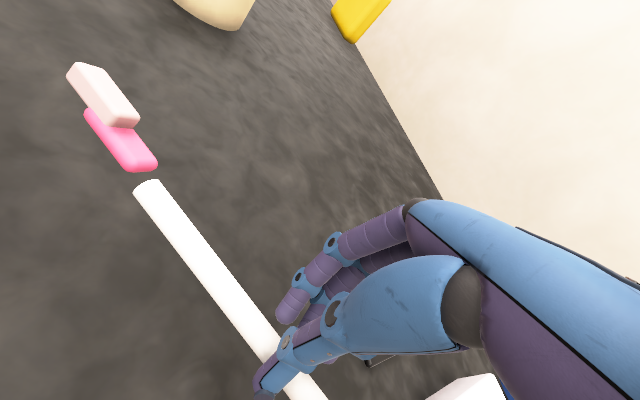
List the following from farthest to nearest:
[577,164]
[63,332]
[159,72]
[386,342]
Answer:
[577,164] → [159,72] → [63,332] → [386,342]

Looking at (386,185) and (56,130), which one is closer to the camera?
(56,130)

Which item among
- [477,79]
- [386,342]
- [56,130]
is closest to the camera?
[386,342]

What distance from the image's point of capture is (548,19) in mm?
1215

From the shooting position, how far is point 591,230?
1.05 metres

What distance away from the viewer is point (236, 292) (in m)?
0.17

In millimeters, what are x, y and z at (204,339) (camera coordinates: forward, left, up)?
(201, 81, -97)

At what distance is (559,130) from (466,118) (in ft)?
1.22

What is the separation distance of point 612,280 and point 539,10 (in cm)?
169.1

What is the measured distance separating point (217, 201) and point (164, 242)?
64 mm

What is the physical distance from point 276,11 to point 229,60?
332mm

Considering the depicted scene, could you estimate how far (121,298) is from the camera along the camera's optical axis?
18.3 cm

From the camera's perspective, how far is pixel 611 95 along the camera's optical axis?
1052 mm

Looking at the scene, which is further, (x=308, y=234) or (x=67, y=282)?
(x=308, y=234)

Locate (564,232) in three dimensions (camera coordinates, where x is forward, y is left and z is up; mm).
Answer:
(1103, -934, -124)

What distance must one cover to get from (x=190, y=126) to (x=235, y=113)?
0.07 meters

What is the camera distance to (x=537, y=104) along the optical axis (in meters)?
1.21

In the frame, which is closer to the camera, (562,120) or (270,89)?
(270,89)

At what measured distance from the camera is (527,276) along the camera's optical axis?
6.7cm

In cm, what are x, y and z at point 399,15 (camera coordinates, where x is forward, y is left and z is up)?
(175.9, -48.4, 112.4)

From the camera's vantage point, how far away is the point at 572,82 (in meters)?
1.14

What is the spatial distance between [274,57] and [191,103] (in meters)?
0.26

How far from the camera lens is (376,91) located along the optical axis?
0.86 m
